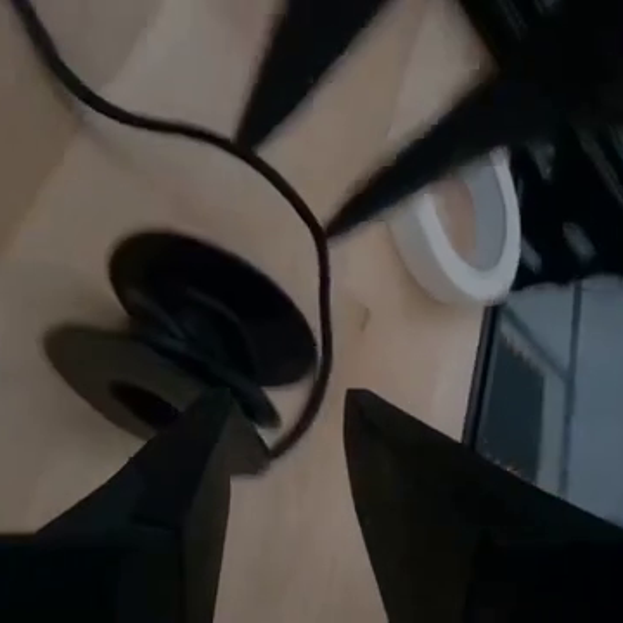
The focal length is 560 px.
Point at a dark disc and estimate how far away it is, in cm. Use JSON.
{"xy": [220, 301], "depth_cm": 15.1}
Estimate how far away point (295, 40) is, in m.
0.15
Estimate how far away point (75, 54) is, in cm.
19.3
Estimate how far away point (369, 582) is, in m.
0.24
